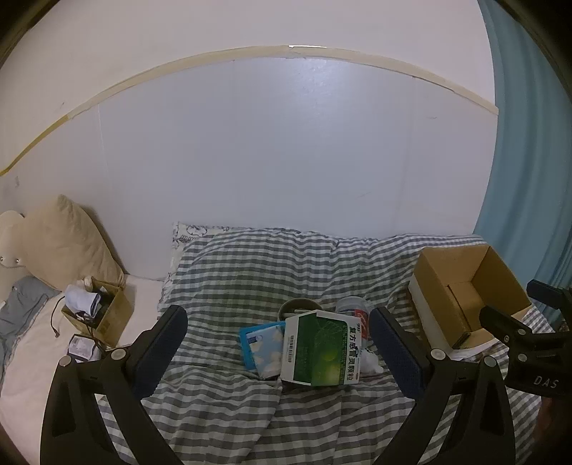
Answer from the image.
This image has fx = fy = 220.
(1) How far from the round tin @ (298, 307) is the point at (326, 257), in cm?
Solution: about 12.9 cm
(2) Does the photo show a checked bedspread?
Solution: yes
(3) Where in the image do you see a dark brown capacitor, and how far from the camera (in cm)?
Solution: no dark brown capacitor in view
